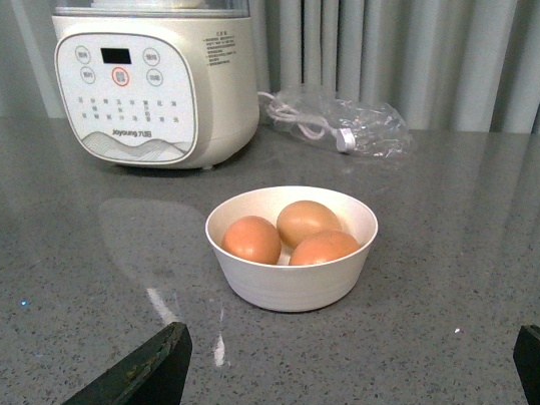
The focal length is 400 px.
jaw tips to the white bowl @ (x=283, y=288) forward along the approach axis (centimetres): 12
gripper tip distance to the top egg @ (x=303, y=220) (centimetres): 20
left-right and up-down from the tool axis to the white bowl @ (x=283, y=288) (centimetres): 3 to the left, 7 down
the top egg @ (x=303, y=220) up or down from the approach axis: down
